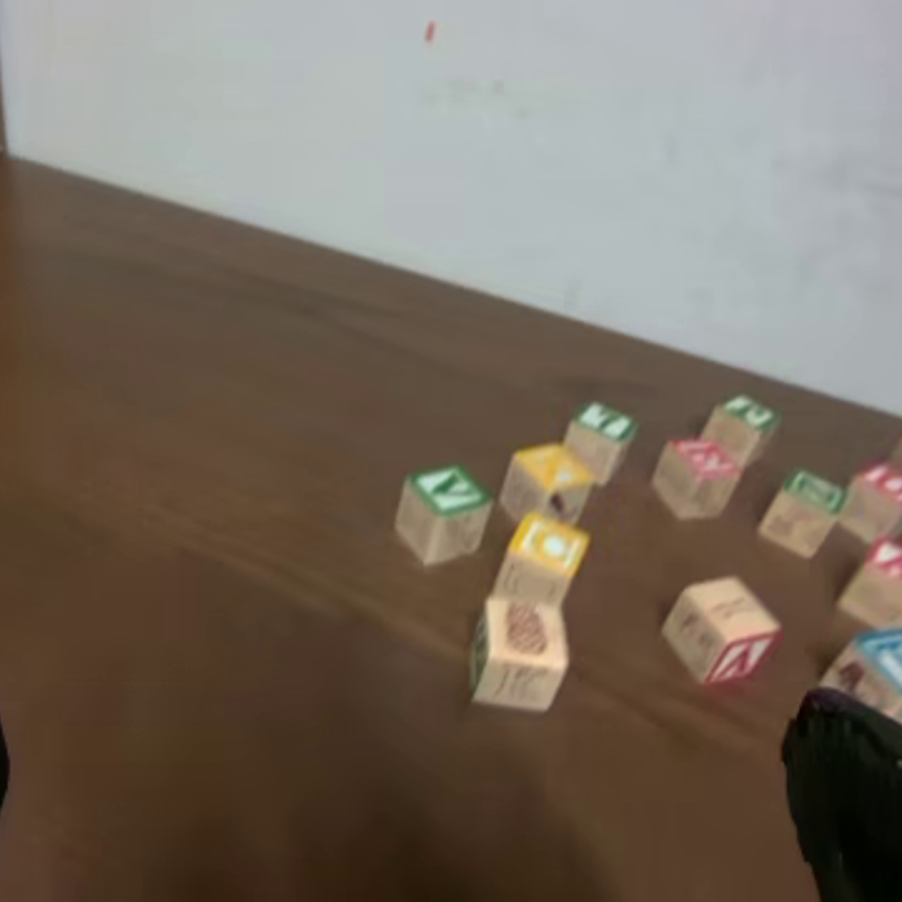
If a tool must reach the yellow-topped cube near (547, 547) from the side facing the white blue-L cube near (888, 672), is that right or left, from the camera's view?
a) right
b) left
a

Sliding the camera sideways to get the white blue-L cube near (888, 672) out of the shot quickest, which way should it move, left or right?
a) right
b) left
b

